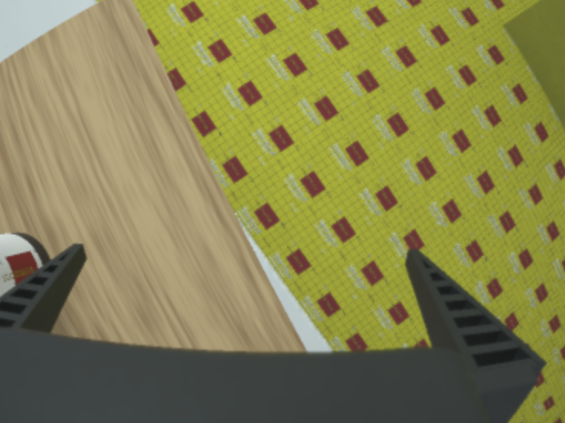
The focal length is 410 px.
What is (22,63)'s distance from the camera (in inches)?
10.07

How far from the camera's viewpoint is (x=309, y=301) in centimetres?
121.9

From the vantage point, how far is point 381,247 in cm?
123.4

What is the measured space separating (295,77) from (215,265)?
1.02 metres

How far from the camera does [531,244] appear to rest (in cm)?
128.8

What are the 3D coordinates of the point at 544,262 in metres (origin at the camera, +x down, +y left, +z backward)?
(0.205, -0.976, -1.296)

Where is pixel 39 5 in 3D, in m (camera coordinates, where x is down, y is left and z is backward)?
(-0.163, 0.196, -0.255)

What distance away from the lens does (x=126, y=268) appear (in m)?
0.27

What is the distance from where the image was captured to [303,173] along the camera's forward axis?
3.951 feet

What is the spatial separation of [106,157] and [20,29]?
0.449 feet

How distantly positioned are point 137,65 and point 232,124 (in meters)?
0.93

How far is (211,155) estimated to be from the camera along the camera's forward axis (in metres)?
1.18

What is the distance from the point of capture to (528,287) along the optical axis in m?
1.29

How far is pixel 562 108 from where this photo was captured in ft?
4.03

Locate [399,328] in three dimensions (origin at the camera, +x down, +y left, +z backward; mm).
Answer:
(384, -381, -1250)
